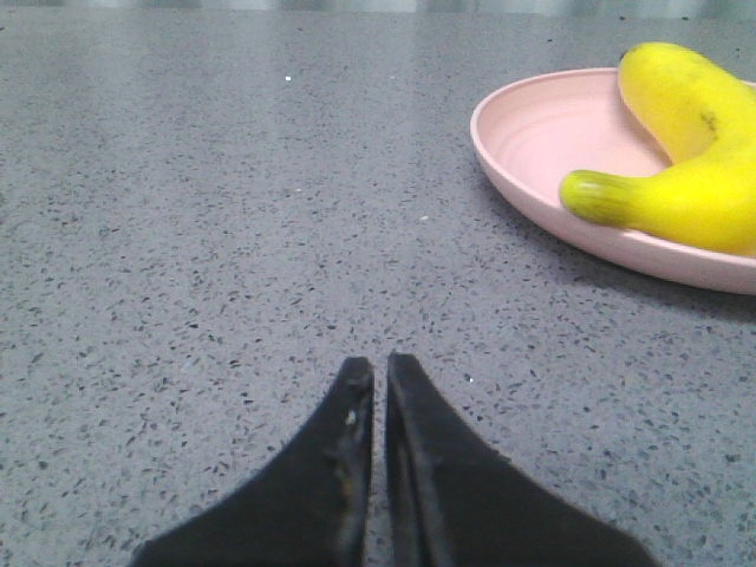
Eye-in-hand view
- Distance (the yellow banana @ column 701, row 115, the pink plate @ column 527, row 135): 3.3 inches
